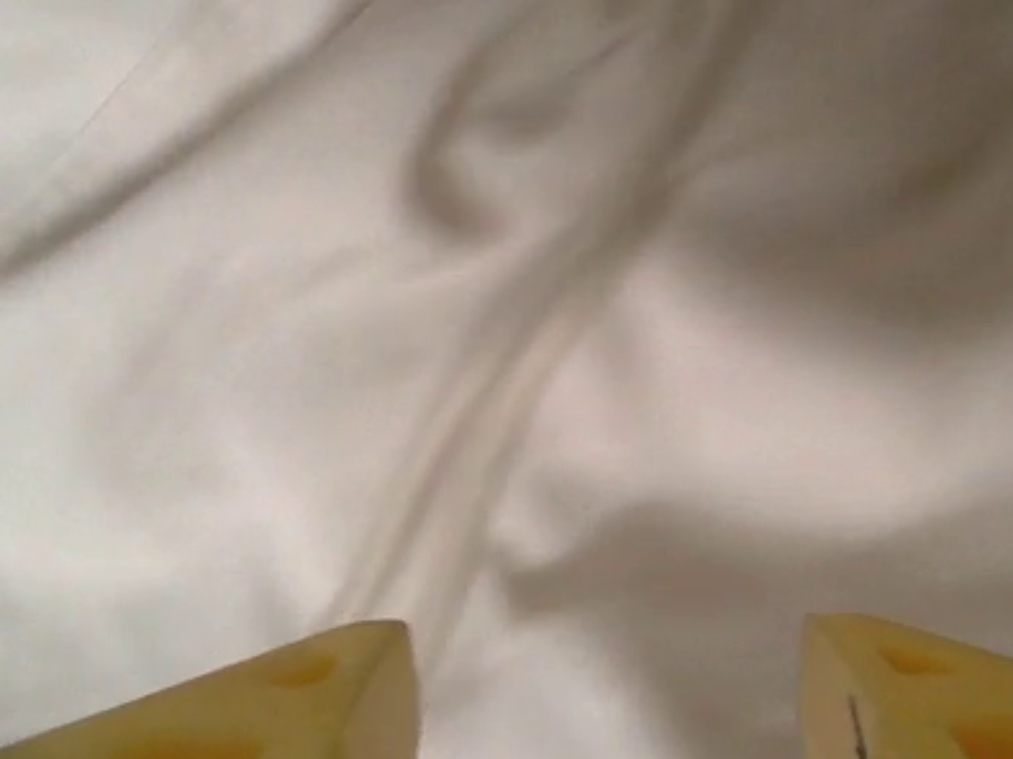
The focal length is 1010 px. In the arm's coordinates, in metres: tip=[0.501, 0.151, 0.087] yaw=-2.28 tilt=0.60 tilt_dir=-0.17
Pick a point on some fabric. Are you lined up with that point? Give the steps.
Fabric: at (598, 175)
Going straight down, the gripper lands at: (750, 534)
Gap right in the image ≈ -0.023 m
Gap up in the image ≈ 0.059 m
Image right, in the arm's axes = (cos(yaw), sin(yaw)) = (cos(-2.28), sin(-2.28)) = (-0.651, -0.759)
Image up, in the arm's axes = (-sin(yaw), cos(yaw)) = (0.759, -0.651)
Move = gap right × image right + gap up × image up = -0.023 × (-0.651, -0.759) + 0.059 × (0.759, -0.651) = (0.060, -0.021) m
Goal = tip + move = (0.501, 0.151) + (0.060, -0.021) = (0.561, 0.130) m
Length of the move = √(0.060² + (-0.021)²) = 0.064 m
Lined up (within 0.02 m)? 0.064 ≥ 0.02, so no
